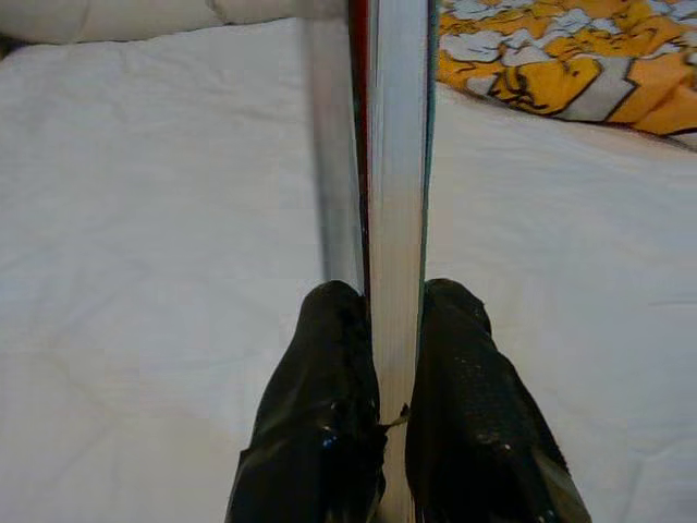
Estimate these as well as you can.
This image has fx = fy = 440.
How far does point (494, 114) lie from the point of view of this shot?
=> around 56.9 cm
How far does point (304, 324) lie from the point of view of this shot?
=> around 7.6 cm
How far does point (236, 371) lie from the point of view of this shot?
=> around 28.1 cm
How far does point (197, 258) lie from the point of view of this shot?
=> around 36.8 cm
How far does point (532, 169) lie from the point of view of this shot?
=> around 46.1 cm
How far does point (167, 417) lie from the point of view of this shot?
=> around 25.7 cm
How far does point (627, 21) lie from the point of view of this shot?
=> around 83.6 cm
